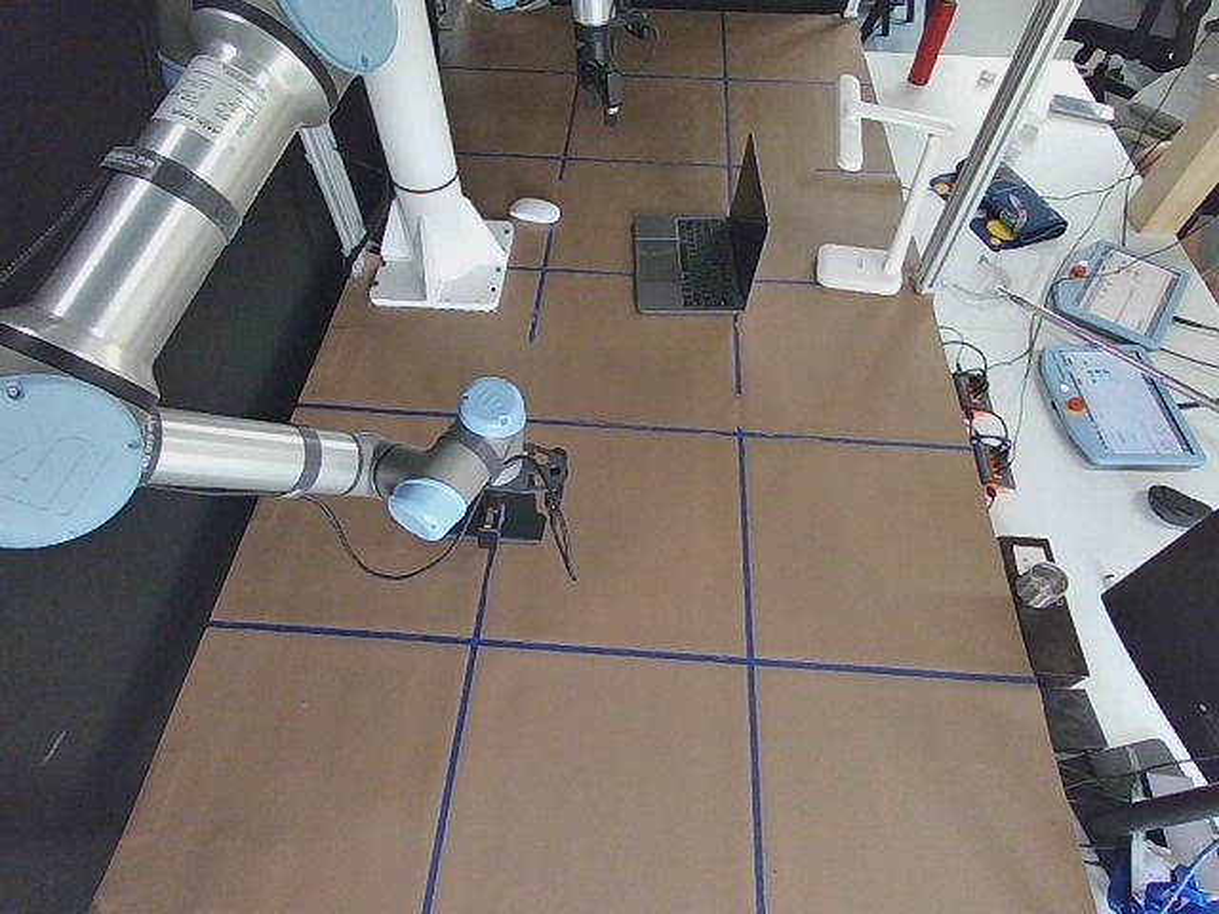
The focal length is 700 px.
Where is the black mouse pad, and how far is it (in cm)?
(501, 516), 99.3 cm
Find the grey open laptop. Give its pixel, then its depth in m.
(696, 265), 1.474 m
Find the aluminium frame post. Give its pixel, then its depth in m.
(1046, 29), 1.018 m
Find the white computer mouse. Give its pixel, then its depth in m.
(536, 210), 1.561 m
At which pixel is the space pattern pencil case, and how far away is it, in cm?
(1010, 210), 172.7 cm
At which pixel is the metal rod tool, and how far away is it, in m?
(1035, 307), 1.555 m
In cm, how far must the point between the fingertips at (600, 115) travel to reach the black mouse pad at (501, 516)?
84.7
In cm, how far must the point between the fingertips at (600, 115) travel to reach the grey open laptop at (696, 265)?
34.8
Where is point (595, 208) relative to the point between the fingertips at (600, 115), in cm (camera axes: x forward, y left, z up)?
23.0, 1.6, -10.4
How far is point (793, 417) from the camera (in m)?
1.258
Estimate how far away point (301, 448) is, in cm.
76.1
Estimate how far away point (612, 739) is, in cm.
94.8
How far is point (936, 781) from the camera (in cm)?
91.5
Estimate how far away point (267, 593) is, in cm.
106.5
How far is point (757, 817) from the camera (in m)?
0.893
